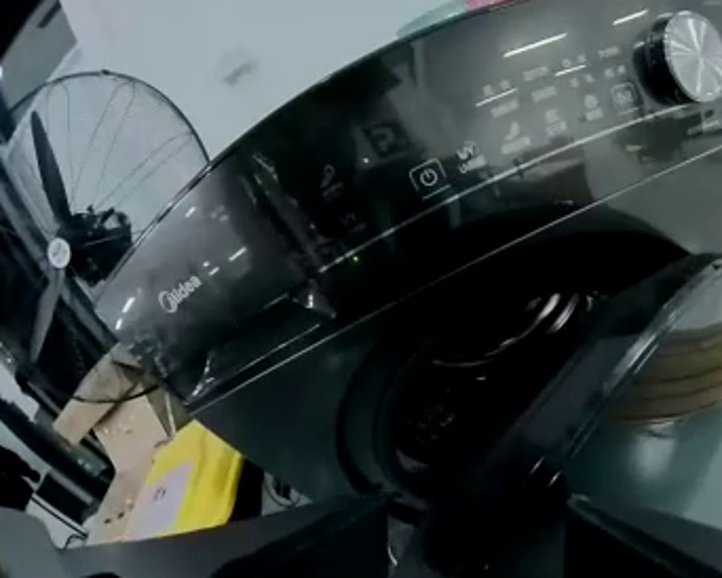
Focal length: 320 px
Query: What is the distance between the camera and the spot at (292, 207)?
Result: approx. 19.4cm
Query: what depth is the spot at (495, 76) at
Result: approx. 15.0cm
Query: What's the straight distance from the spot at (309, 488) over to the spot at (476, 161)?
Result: approx. 35.6cm
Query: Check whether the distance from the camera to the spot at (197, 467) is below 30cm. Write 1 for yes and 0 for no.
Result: 0
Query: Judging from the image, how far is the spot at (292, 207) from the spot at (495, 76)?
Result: approx. 13.2cm
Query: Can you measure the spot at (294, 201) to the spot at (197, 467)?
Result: approx. 59.2cm
